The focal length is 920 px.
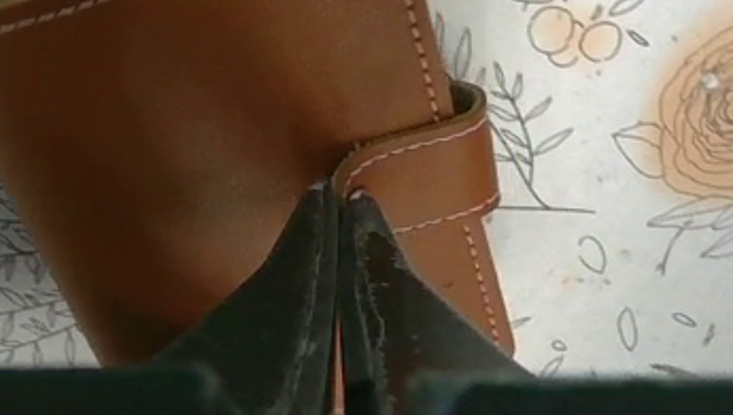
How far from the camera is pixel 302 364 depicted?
3.28 inches

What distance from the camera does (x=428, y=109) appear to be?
0.153 m

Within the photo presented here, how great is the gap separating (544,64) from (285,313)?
95 millimetres

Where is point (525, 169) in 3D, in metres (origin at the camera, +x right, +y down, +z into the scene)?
(0.032, -0.008, 0.184)

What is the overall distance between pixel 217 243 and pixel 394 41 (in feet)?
0.154

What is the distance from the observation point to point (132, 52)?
13.8cm

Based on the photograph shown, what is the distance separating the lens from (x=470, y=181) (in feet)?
0.532

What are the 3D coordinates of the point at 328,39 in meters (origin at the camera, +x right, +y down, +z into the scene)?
(-0.006, -0.026, 0.142)

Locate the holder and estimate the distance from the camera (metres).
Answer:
[205,96], 0.143 metres

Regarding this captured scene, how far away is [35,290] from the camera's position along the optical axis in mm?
178

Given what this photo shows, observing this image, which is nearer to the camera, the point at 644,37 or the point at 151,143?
the point at 151,143

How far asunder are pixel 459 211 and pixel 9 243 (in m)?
0.084

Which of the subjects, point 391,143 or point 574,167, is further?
point 574,167

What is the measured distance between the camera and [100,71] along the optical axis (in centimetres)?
13.9

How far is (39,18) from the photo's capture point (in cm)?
13.2

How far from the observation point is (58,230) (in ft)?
0.512

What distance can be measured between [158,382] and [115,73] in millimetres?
113
